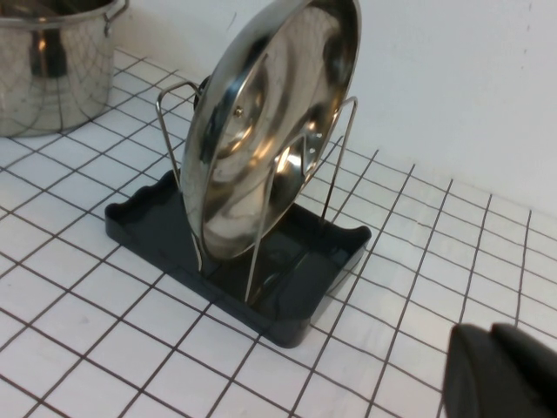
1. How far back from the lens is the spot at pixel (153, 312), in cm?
Approximately 41.4 centimeters.
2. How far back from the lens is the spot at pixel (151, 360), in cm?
Approximately 38.3 centimeters.
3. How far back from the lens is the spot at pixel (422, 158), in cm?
Approximately 66.2 centimeters.
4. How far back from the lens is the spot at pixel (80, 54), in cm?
Approximately 52.0 centimeters.
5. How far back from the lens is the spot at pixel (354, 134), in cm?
Approximately 67.9 centimeters.
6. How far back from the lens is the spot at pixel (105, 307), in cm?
Approximately 40.8 centimeters.
